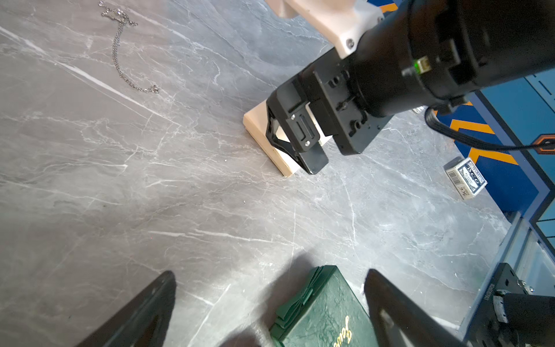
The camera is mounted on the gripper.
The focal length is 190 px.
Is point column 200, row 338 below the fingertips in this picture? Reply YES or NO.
YES
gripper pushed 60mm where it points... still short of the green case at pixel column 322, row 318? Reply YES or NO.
NO
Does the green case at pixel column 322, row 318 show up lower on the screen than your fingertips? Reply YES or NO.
YES
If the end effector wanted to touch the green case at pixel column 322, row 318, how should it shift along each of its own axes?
46mm right, 104mm down, 38mm forward
